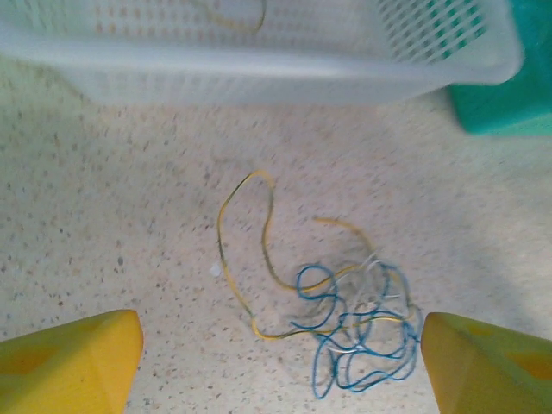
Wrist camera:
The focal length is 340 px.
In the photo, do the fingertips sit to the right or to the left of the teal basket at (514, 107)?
left
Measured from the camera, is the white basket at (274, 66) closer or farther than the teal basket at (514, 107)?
closer
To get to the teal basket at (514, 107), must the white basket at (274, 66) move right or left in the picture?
right
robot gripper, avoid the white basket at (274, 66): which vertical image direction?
down
